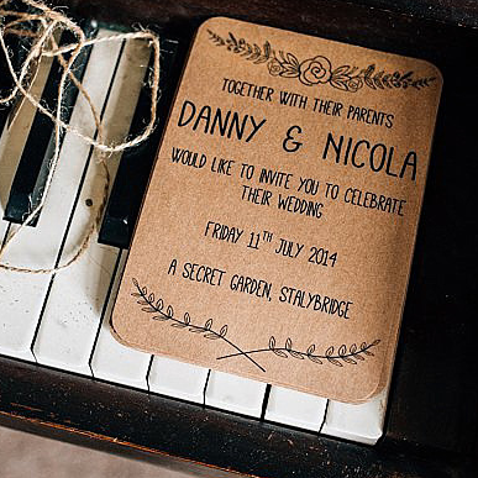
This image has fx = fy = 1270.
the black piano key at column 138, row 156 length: 0.092m
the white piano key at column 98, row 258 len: 0.142m
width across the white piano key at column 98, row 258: 0.022m
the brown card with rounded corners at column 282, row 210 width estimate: 0.112m
